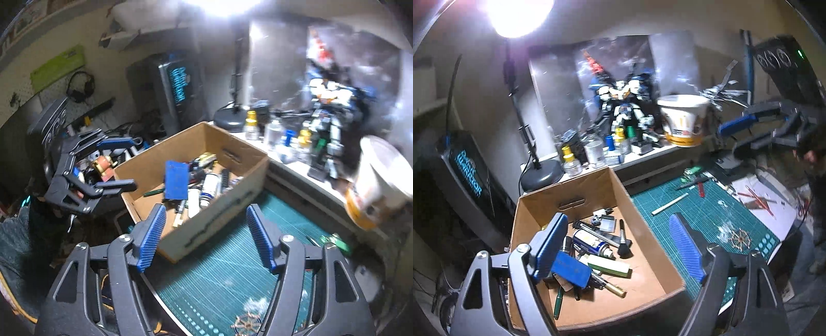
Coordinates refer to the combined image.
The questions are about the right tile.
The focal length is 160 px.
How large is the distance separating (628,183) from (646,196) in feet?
0.280

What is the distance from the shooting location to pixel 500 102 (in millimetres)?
375

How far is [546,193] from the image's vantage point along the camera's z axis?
15.62 inches

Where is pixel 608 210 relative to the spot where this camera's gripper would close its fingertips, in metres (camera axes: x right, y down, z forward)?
(-0.031, 0.079, 0.349)

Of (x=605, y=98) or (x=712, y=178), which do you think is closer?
(x=605, y=98)

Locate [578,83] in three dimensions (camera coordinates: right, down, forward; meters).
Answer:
(-0.129, -0.284, 0.437)

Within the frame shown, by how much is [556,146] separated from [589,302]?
0.401m

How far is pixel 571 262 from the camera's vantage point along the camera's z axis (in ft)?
1.012

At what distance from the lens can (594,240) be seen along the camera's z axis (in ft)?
1.188

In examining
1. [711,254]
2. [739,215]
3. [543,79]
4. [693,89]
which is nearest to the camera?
[711,254]

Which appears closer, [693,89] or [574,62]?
[574,62]

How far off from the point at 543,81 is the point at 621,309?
57.6 cm

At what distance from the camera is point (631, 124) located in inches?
18.28

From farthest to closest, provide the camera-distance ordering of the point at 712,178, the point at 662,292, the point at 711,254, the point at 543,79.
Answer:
the point at 712,178
the point at 543,79
the point at 662,292
the point at 711,254

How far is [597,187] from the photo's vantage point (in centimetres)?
44.3

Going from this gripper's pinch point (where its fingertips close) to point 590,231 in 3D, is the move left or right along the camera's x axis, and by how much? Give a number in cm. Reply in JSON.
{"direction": "left", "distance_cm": 7.5}

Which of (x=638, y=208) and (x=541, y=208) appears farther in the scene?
(x=638, y=208)

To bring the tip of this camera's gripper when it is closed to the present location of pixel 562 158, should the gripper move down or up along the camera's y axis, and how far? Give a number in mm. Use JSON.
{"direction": "up", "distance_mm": 75}

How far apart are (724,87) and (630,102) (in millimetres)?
311

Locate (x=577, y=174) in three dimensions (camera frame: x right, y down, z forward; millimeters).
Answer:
(-115, 4, 429)

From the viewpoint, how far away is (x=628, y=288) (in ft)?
0.930

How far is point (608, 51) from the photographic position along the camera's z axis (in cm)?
41.6

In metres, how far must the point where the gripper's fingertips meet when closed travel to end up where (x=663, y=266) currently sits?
0.165

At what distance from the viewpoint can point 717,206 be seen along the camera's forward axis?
0.423m

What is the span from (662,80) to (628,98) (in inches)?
8.52

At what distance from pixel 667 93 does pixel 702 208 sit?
1.401 ft

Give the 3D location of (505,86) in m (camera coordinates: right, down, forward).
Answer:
(-0.363, -0.279, 0.356)
